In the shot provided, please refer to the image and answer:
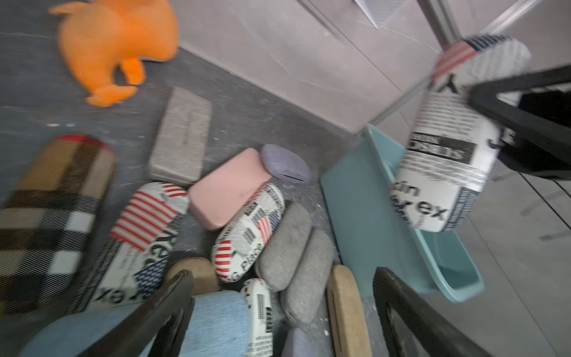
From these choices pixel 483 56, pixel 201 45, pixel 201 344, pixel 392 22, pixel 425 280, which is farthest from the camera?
pixel 392 22

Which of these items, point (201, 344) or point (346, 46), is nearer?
point (201, 344)

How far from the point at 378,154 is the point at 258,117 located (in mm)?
294

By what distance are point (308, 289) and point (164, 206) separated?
22.8 centimetres

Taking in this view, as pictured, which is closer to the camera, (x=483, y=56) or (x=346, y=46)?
(x=483, y=56)

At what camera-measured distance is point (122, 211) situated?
0.788ft

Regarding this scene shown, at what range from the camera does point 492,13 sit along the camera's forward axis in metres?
0.564

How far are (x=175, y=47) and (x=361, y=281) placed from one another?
1.758ft

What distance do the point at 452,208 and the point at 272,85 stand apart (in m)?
0.576

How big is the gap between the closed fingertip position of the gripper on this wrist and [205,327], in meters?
0.132

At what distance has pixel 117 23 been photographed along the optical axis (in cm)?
30.0

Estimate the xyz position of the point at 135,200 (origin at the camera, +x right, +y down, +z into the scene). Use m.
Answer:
(-0.172, 0.033, 0.229)

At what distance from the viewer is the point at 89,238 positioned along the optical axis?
19.6cm

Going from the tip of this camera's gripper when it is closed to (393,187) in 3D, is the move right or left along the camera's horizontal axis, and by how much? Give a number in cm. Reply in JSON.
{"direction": "right", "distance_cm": 10.0}

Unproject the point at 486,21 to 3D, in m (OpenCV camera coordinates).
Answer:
(0.589, -0.407, 0.581)

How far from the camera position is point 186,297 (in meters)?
0.084

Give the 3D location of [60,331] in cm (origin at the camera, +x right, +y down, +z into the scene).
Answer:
(-14.9, 10.0, 13.3)

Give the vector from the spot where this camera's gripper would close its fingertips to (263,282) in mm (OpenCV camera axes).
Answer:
(-28, 86, 165)

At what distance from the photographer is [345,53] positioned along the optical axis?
598 millimetres

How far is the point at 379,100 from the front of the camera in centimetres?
78.5

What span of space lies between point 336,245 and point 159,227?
35.0 centimetres

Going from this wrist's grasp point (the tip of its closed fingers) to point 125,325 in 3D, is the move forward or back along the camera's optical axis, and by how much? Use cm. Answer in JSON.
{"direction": "back", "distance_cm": 3.4}

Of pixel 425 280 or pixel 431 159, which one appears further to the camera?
pixel 425 280

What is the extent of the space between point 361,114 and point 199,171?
0.726 m

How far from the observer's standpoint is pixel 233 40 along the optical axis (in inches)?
19.97

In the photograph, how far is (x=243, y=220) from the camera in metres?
0.285

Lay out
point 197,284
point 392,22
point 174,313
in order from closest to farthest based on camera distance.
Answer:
1. point 174,313
2. point 197,284
3. point 392,22
